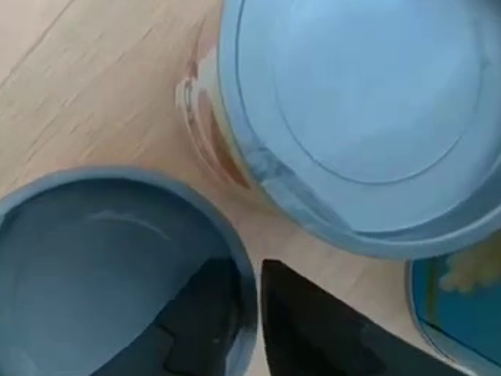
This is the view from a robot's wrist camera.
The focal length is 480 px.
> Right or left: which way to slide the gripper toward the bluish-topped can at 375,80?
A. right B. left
A.
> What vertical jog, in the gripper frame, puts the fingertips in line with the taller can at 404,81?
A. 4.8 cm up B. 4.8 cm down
A.
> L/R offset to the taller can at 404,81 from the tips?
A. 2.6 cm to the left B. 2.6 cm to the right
B.
